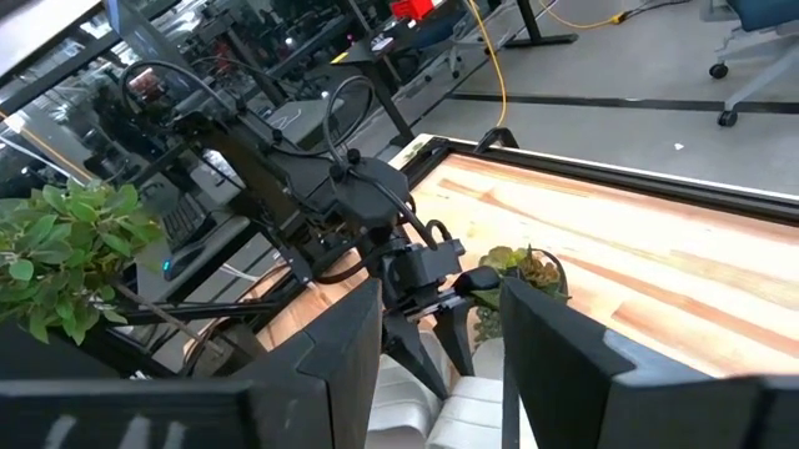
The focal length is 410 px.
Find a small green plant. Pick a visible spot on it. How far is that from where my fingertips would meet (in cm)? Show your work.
Where the fingertips would meet: pixel (446, 293), depth ~ 10.9 cm
Small green plant: pixel (76, 231), depth ~ 46.9 cm
Ahead = object depth - fingertip depth = 46.9 - 10.9 = 36.0 cm
Right of the fingertips ~ -39.9 cm
Down from the fingertips ~ -1.1 cm
Total distance = sqrt(ahead**2 + right**2 + down**2) = sqrt(36.0**2 + (-39.9)**2 + (-1.1)**2) = 53.8 cm
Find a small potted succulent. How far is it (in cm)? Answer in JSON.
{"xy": [537, 266], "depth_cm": 45.9}
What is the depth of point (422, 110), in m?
3.779
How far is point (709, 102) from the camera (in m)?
1.917
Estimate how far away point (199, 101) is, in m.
0.537
